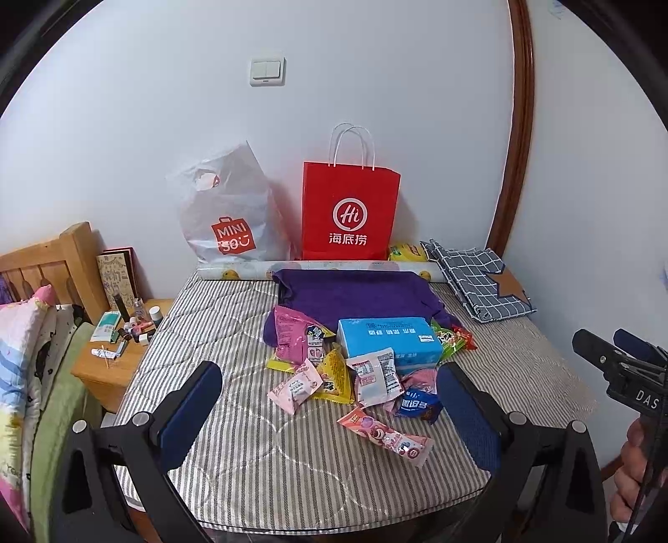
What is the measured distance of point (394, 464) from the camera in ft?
0.831

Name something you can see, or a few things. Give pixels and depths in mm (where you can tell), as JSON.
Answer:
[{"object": "small matching nightstand", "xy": [109, 376]}, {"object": "white double light switch", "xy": [267, 70]}, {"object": "plain white wall", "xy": [375, 84], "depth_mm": 503}, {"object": "light wooden headboard", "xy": [50, 259]}]

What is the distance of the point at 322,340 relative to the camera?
1.255 ft

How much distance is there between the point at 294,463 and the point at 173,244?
71.0 cm

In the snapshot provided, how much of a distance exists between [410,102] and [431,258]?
1.523 feet

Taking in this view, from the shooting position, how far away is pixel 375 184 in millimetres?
569

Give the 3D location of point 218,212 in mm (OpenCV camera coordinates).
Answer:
(-243, -172, 512)

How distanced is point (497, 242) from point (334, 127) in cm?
67.5

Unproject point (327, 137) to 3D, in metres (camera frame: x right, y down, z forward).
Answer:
(-0.006, -0.397, 0.581)

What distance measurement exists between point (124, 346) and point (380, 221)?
2.648 feet

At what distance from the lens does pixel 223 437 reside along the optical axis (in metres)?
0.266

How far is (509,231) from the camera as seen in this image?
727 mm

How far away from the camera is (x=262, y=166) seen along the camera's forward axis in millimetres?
605

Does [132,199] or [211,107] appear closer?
[211,107]

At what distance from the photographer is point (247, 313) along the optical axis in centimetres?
49.3

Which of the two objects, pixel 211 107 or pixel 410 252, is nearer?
pixel 211 107

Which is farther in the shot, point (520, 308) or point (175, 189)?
point (520, 308)

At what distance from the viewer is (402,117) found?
56.2 centimetres
